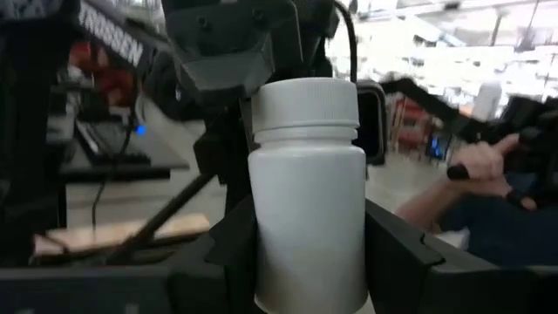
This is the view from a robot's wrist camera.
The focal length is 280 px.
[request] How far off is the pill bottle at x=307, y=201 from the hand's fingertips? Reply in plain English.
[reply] Straight-line range from the fingertips to the pill bottle at x=307, y=201: 3.2 centimetres.
